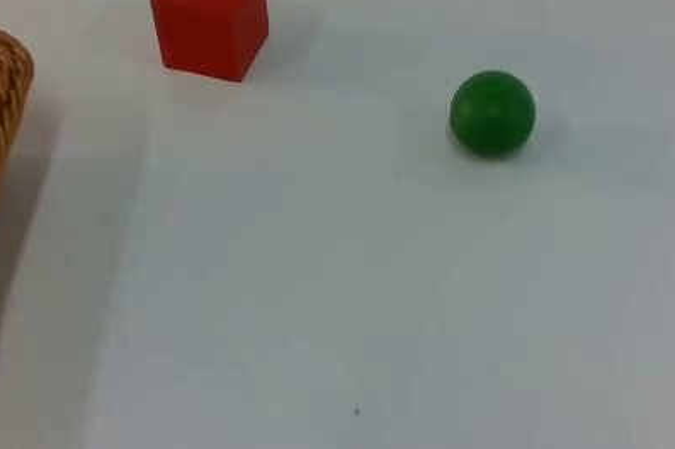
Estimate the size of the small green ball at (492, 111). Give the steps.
Physical size ≈ 4.4 cm
Edges: (492, 70), (492, 159)
Apparent size = 159 - 70 = 89 px
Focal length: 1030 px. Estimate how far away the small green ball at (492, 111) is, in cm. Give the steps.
Depth = focal length · physical size / apparent size = 1030 · 4.4 / 89 = 50.9 cm
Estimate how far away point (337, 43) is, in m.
0.603
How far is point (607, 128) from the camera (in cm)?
54.9
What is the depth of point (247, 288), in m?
0.485
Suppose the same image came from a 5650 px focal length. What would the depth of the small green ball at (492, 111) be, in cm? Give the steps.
Depth = focal length · physical size / apparent size = 5650 · 4.4 / 89 = 279.3 cm
